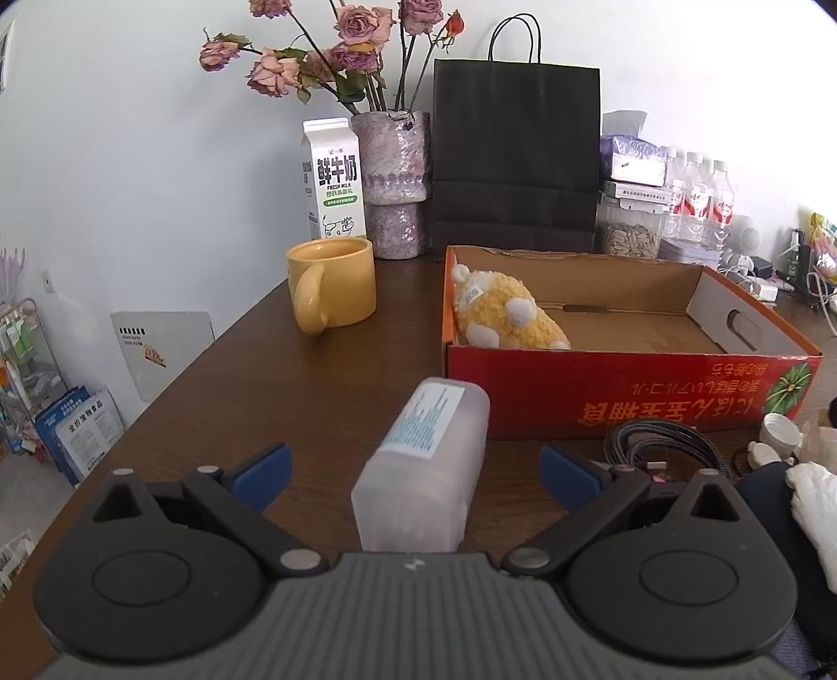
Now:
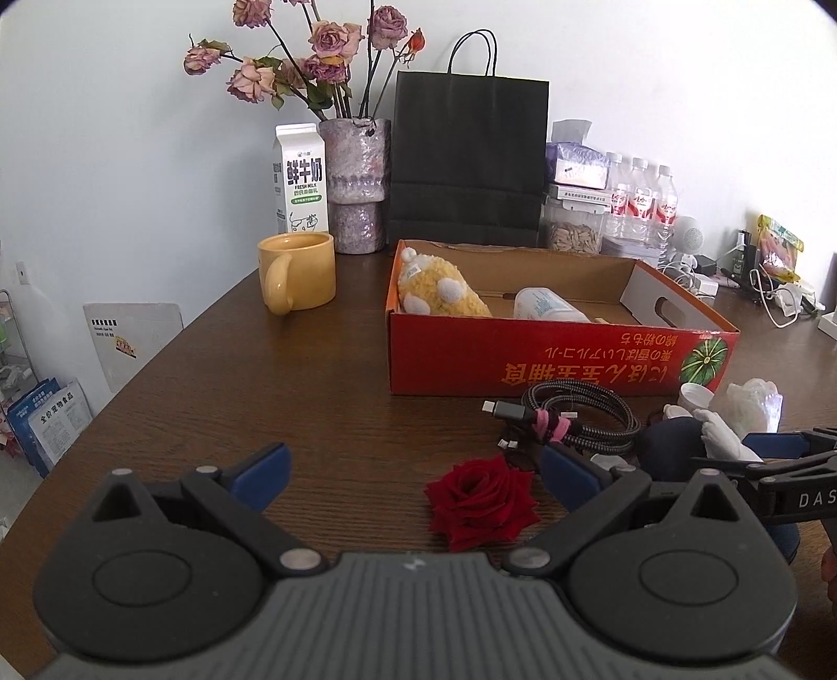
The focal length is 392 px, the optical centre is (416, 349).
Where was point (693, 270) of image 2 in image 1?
[750, 272]
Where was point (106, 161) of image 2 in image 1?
[127, 165]
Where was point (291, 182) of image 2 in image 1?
[322, 182]
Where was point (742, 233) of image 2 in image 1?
[795, 232]
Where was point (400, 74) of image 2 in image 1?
[438, 62]
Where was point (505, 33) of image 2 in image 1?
[549, 17]
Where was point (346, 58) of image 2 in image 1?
[377, 45]
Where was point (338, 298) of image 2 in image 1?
[378, 311]
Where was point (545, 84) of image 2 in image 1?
[596, 71]
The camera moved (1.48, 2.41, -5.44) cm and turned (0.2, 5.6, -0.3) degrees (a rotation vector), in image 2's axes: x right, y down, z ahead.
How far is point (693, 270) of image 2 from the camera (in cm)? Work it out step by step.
Same point in image 1: (750, 272)
Lens distortion: too large to triangulate
Estimated depth ≈ 69.5 cm
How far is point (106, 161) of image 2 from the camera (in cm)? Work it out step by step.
Same point in image 1: (127, 165)
Lens distortion: too large to triangulate
Estimated depth ≈ 67.6 cm
